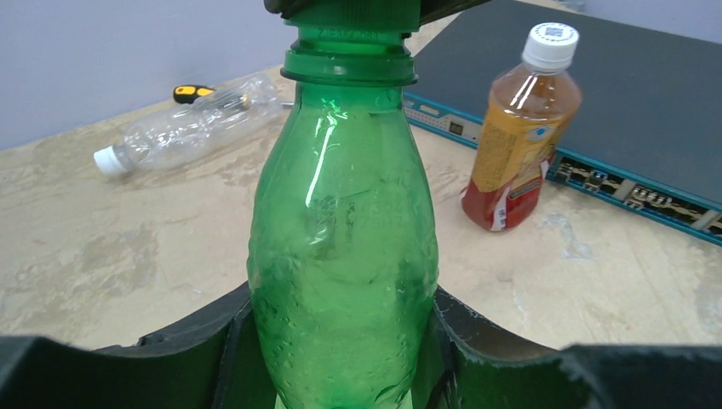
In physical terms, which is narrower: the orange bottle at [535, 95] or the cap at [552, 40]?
the cap
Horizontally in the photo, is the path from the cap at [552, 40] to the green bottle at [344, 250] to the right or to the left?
left
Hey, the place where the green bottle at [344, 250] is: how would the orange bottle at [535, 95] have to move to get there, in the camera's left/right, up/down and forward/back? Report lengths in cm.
left by 12.1 centimeters / down by 8.6 centimeters / back by 16.9 centimeters
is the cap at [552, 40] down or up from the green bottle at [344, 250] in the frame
up
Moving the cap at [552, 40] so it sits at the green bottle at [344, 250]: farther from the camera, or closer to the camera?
closer
